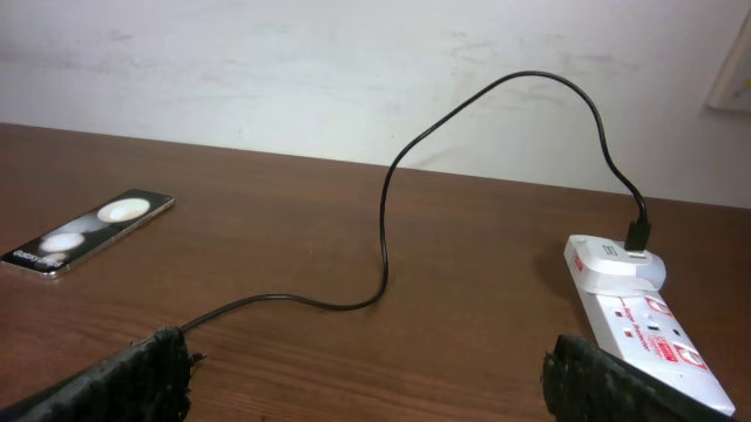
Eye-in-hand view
Tell me the gap between the fingertips and the phone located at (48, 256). Roughly is fine.
Answer: Looks like 43 centimeters.
Tell me the gap between the fingertips and the white adapter located at (618, 276). Roughly is fine.
Answer: Looks like 31 centimeters.
